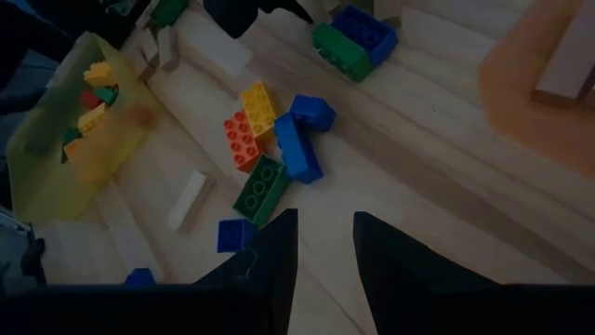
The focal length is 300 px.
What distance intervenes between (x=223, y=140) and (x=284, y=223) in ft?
0.962

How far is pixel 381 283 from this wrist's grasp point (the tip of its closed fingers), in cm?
3.4

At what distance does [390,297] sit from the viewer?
2.92 inches

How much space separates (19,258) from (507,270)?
70.0cm

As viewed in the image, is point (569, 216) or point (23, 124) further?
point (23, 124)

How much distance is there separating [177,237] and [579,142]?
1.272ft

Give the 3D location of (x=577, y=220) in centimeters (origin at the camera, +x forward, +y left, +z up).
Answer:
(19.8, -18.4, -3.4)

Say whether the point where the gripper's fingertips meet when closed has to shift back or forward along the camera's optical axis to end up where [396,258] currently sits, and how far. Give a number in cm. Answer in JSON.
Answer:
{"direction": "back", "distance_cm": 4.0}

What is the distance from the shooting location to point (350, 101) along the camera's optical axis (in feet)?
0.985

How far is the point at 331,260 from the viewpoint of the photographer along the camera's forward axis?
0.267 m

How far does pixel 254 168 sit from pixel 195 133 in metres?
0.137

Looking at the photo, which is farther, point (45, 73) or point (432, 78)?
point (45, 73)

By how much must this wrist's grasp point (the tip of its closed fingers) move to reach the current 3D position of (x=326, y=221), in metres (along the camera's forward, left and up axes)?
(0.170, -0.014, -0.029)

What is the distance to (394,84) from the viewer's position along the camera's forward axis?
283 mm

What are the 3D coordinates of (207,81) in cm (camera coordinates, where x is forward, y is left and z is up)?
(40.9, 12.6, 11.9)

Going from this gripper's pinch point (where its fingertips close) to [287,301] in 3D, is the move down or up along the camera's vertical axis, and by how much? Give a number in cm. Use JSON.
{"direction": "down", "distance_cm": 1.7}

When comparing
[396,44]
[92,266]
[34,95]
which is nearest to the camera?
[396,44]

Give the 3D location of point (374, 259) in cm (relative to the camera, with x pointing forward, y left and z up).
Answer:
(8.4, -2.1, -2.5)

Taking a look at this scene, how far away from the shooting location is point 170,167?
398mm

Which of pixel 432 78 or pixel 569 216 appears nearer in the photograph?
pixel 569 216

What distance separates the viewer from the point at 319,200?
0.288 metres

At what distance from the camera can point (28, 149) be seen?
520 millimetres

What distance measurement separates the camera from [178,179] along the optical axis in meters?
0.385

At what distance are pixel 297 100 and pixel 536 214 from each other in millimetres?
210

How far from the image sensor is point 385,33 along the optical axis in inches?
11.04

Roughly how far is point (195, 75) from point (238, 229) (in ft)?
0.811

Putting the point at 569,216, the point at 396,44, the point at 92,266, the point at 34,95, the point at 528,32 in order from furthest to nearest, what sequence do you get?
the point at 34,95
the point at 92,266
the point at 396,44
the point at 528,32
the point at 569,216
